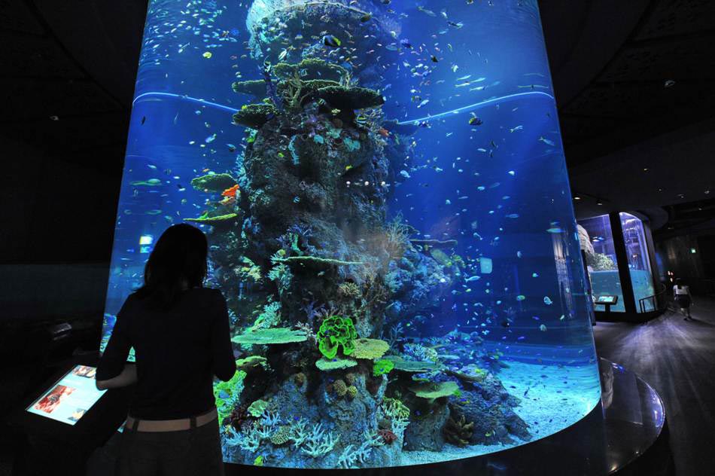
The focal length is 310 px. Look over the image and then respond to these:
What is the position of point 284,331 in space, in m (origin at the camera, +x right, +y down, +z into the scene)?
(-0.79, 1.00, 3.37)

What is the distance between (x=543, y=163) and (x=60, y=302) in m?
11.1

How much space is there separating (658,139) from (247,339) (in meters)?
9.95

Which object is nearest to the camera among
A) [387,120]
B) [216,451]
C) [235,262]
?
[216,451]

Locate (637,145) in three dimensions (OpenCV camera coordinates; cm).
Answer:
(700, -230, 780)

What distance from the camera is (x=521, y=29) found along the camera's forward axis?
13.3 feet

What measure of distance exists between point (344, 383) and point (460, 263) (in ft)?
11.1

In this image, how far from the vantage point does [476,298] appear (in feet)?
20.3

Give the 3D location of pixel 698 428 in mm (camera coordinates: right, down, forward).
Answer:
(3614, 2020, 3307)

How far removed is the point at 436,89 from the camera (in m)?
5.75

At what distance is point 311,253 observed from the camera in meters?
3.53

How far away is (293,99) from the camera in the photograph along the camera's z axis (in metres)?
4.05

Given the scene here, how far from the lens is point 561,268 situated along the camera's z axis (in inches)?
139

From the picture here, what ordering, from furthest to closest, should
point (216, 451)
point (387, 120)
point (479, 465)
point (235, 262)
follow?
point (387, 120) → point (235, 262) → point (479, 465) → point (216, 451)

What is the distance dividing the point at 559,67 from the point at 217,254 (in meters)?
6.77

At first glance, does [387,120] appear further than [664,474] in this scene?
Yes

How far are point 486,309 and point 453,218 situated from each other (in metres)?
2.41

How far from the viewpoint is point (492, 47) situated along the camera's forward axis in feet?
14.5

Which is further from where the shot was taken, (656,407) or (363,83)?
(363,83)

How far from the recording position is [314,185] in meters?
3.92

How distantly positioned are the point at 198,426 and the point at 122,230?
3864 millimetres

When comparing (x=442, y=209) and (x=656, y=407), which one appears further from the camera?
(x=442, y=209)

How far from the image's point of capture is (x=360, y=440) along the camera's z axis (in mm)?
2867
